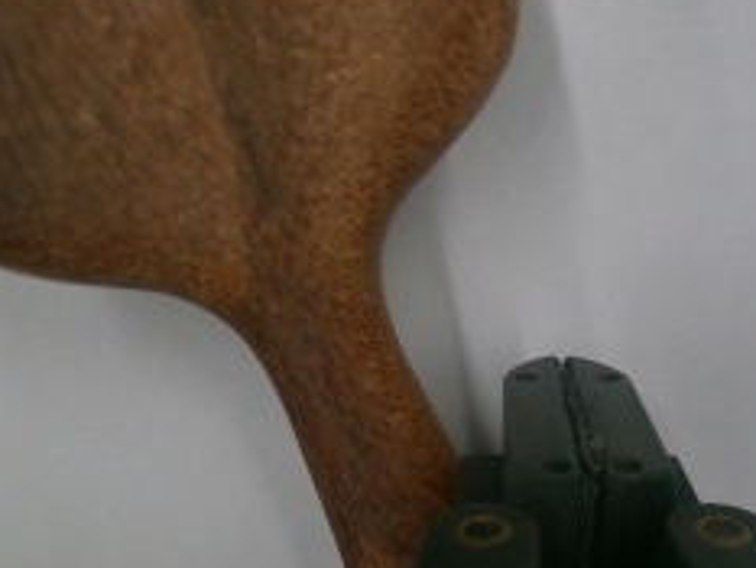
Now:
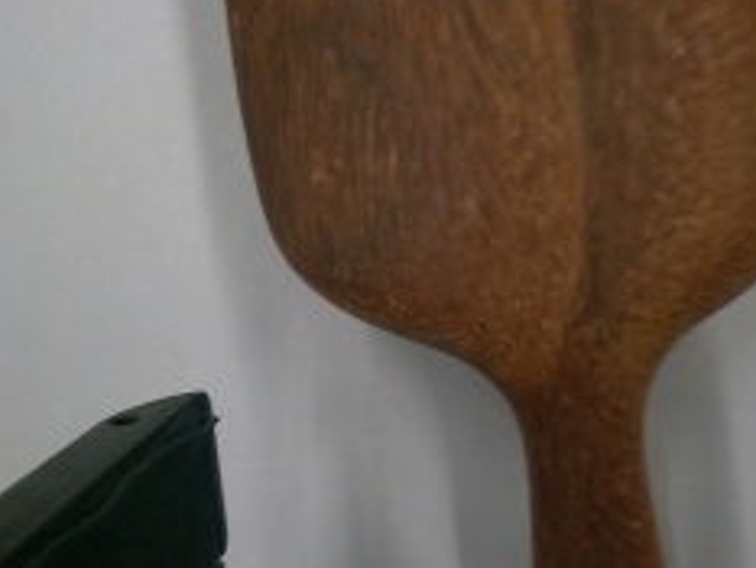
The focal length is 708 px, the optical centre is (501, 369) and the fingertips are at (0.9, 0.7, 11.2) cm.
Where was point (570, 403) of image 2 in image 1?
[280, 309]
